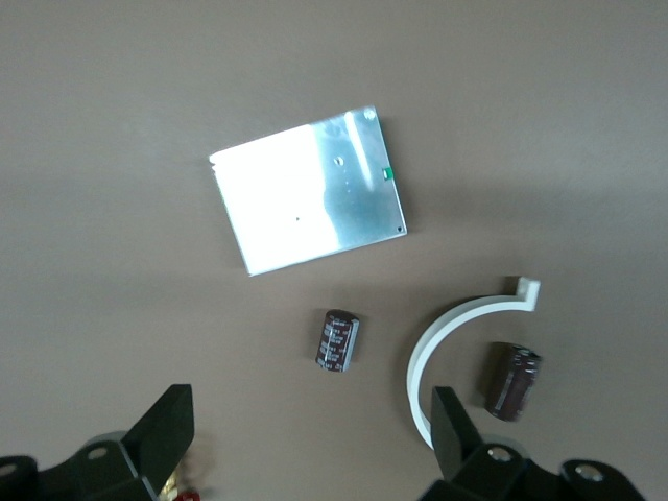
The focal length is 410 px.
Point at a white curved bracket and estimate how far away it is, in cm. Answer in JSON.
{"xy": [462, 313], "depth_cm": 33.7}
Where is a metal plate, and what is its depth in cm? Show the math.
Pixel: (309, 190)
Endpoints: (228, 213), (392, 169)
Size in pixels = sqrt((392 - 228)**2 + (213 - 169)**2) = 170 px
Real size ~ 13.0 cm
Depth = focal length * real size / size in pixels = 410 * 13.0 / 170 = 31.4 cm
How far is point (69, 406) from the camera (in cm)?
39.7
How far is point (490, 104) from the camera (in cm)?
32.7
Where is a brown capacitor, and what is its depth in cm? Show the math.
Pixel: (516, 375)
Endpoints: (499, 417), (526, 347)
Size in pixels = sqrt((526 - 499)**2 + (417 - 347)**2) = 75 px
Real size ~ 6.5 cm
Depth = focal length * real size / size in pixels = 410 * 6.5 / 75 = 35.5 cm
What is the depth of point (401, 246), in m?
0.35
